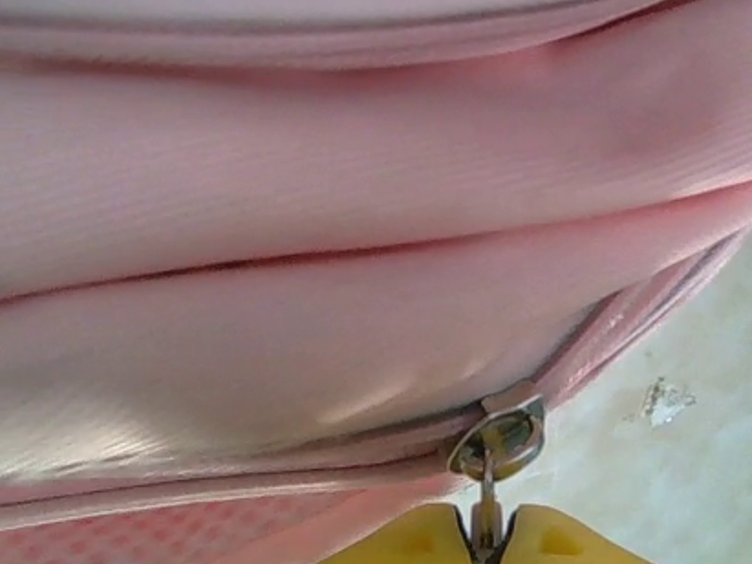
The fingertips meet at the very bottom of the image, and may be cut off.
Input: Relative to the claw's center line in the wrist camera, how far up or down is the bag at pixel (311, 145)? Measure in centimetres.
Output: Up 5.0 centimetres
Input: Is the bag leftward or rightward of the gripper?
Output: Left
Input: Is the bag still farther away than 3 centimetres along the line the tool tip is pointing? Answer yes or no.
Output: No
